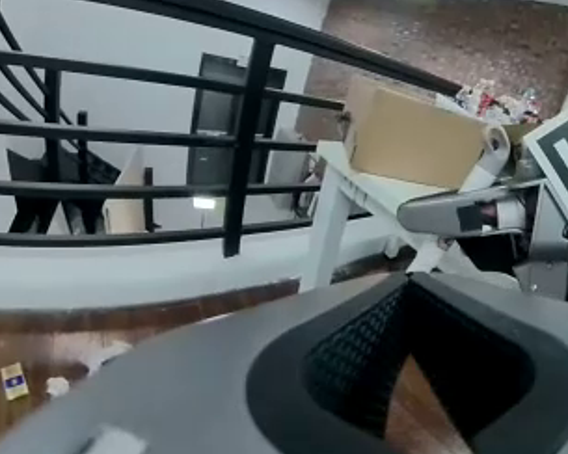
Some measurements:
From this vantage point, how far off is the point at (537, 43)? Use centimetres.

174.5 cm

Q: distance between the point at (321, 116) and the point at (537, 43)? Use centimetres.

454.6 cm

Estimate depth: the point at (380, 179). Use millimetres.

417 mm

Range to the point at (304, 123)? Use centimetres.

649.1 cm

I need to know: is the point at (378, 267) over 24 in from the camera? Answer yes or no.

yes

